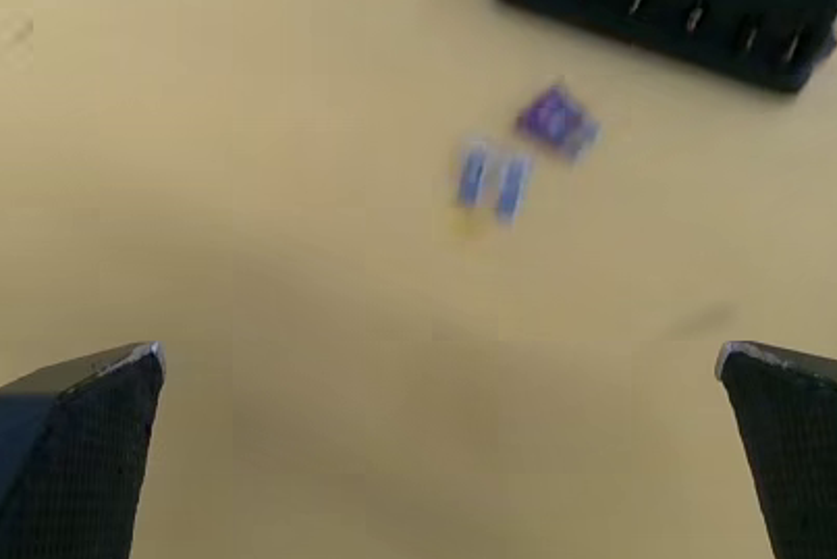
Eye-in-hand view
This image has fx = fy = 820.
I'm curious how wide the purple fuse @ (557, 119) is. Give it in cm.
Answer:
1.8
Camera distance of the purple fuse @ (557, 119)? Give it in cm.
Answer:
21.8
